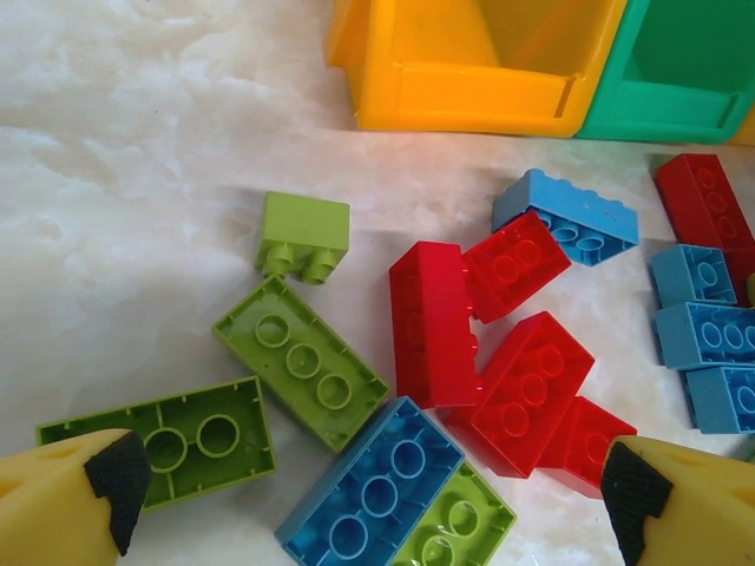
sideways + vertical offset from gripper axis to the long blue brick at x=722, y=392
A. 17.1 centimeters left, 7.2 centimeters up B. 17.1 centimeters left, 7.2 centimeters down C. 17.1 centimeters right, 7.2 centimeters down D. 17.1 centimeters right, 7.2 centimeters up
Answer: C
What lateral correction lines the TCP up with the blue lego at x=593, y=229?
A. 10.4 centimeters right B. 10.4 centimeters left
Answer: A
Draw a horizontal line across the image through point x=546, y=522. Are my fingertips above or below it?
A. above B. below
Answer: A
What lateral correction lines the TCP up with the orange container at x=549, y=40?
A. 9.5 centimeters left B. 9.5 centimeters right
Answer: B
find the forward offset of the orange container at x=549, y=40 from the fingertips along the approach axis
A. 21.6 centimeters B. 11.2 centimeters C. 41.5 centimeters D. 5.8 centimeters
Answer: A
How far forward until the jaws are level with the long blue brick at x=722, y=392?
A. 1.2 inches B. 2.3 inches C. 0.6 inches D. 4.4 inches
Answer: D
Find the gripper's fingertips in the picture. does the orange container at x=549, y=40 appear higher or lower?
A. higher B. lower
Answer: A
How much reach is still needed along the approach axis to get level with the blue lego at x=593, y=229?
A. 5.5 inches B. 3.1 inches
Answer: A
